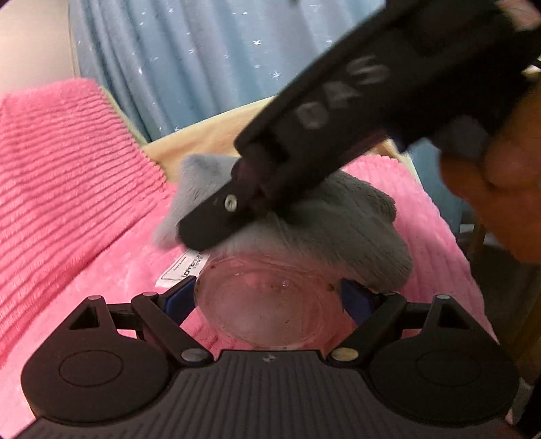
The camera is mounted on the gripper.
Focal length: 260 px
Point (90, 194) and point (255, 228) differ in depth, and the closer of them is point (255, 228).
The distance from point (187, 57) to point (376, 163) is 60 centimeters.
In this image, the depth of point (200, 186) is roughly 13 centimeters.
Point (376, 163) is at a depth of 42 centimeters.
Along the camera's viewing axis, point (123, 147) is 53 centimeters out.
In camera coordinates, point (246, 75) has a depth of 59 centimeters.
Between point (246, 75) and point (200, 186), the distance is 59 centimeters.
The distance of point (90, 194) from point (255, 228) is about 45 centimeters.
